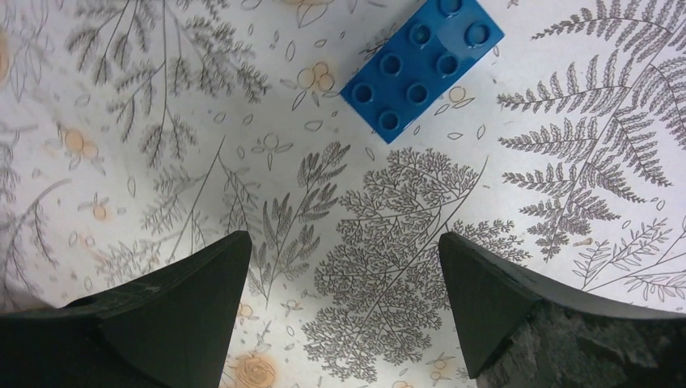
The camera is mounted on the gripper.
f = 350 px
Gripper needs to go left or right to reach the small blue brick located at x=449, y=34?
right
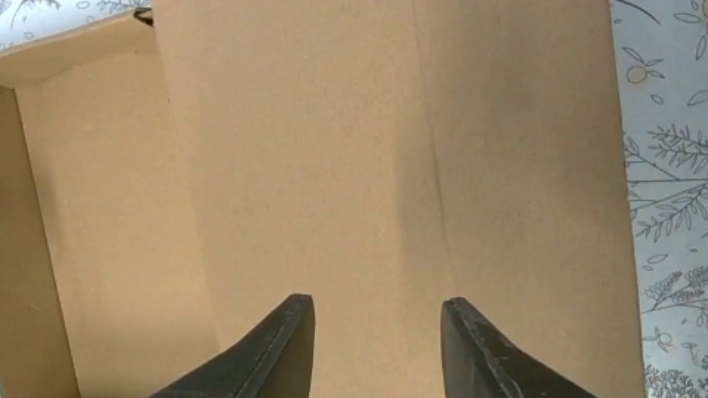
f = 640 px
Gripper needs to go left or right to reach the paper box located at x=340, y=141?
left
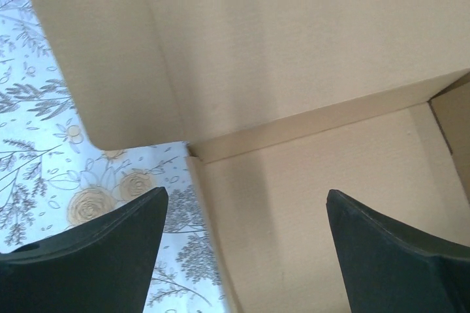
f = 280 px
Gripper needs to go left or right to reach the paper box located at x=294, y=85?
right
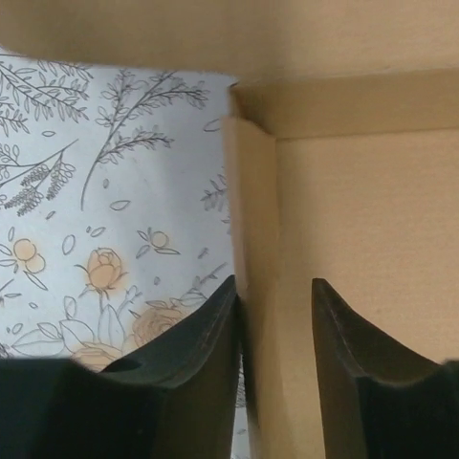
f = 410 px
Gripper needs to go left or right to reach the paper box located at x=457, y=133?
right
